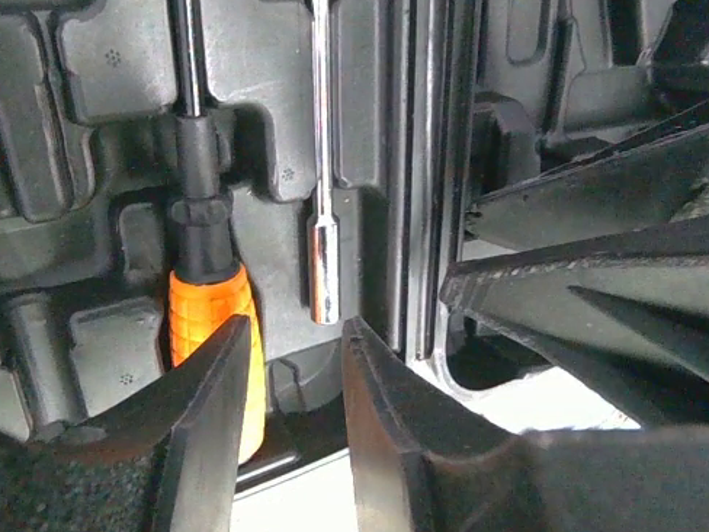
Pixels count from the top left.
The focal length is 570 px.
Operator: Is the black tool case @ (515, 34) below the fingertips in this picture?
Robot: no
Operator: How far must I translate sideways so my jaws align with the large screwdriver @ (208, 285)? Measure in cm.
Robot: 2 cm to the left
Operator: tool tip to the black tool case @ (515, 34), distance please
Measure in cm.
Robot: 12 cm
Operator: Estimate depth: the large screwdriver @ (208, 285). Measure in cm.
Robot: 14 cm
